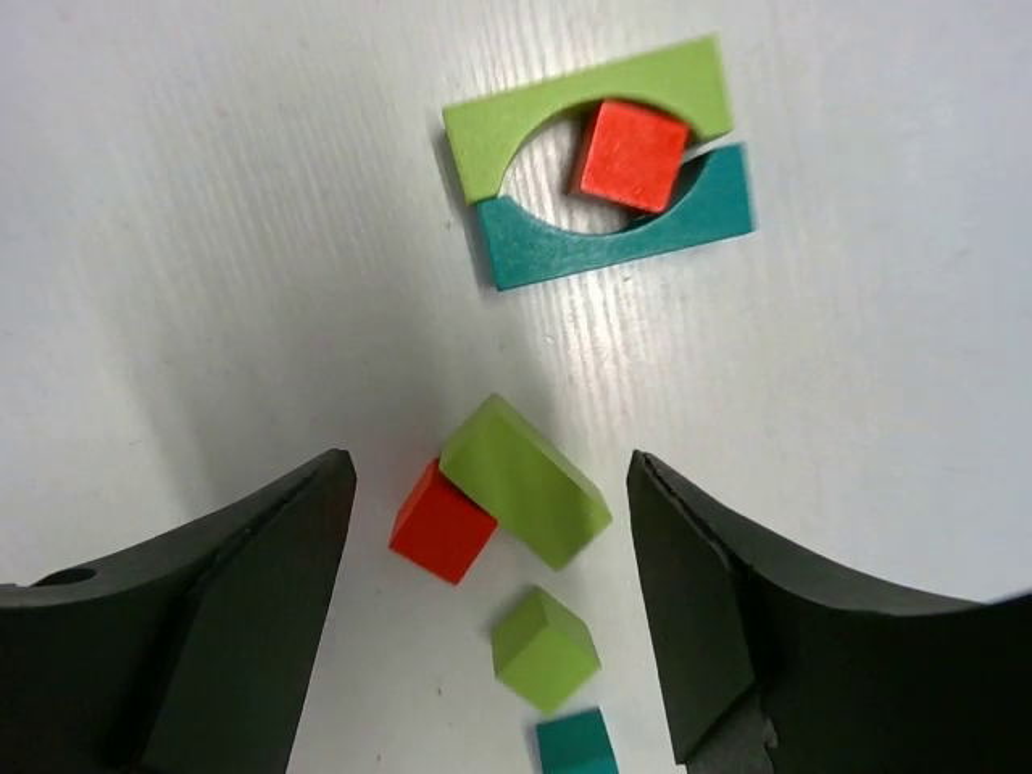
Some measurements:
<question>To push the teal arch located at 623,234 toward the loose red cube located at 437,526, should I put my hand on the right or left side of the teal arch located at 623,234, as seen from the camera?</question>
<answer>right</answer>
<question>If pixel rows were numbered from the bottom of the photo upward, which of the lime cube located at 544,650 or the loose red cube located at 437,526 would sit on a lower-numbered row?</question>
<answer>the lime cube</answer>
